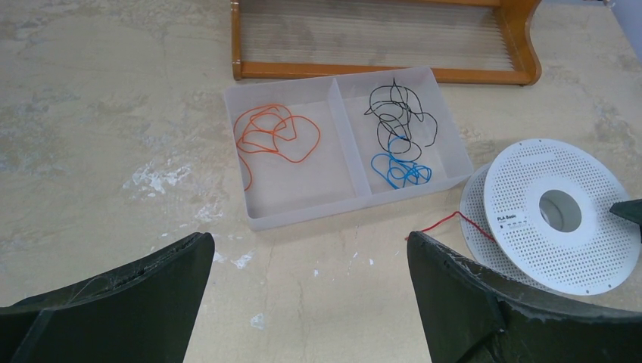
Tell me the distance from the viewpoint to the spot at pixel (134, 277). (in inches)
Answer: Approx. 3.5 in
depth from camera for the spot at pixel (384, 18)
(in inches)
Answer: Approx. 22.0 in
Compute the depth of the spot at pixel (437, 56) in camera coordinates. (in inches)
Answer: Approx. 21.6 in
How far is the spot at pixel (191, 265) located from the spot at pixel (134, 277) in inches?
Answer: Approx. 1.4 in
Camera distance of the spot at pixel (75, 76) in inches?
Answer: Approx. 16.8 in
The spot at pixel (191, 265) or the spot at pixel (10, 150), which one's closer?
Answer: The spot at pixel (191, 265)
Are the camera and the spot at pixel (460, 313) separated by more than 2 in?
Answer: Yep
I need the actual distance from the spot at pixel (10, 150) to the spot at pixel (75, 76), not the on-screen one. (in inches)
Answer: Approx. 4.7 in
